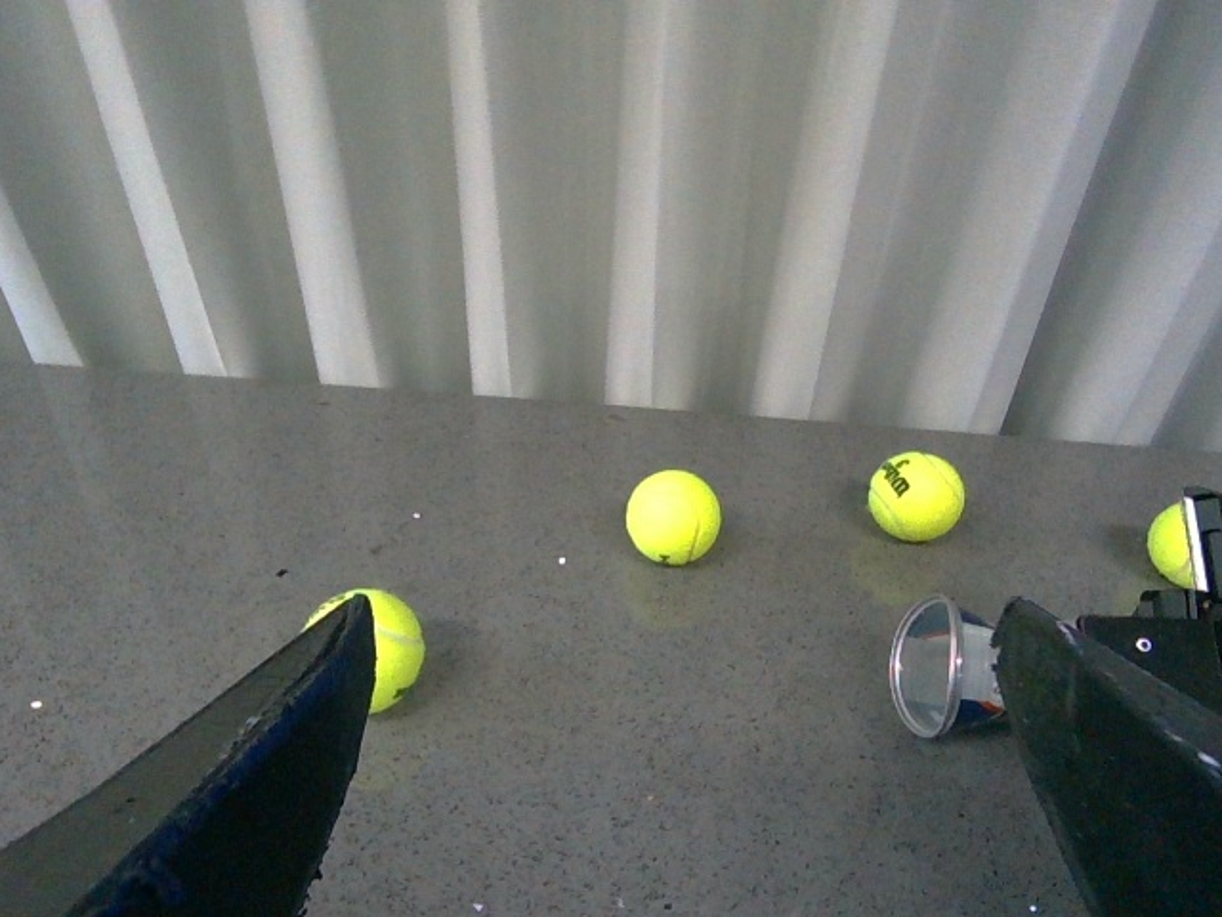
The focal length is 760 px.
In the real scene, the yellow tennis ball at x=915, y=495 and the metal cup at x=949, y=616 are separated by 7 inches, point to point.
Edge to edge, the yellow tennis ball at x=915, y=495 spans 3 inches.
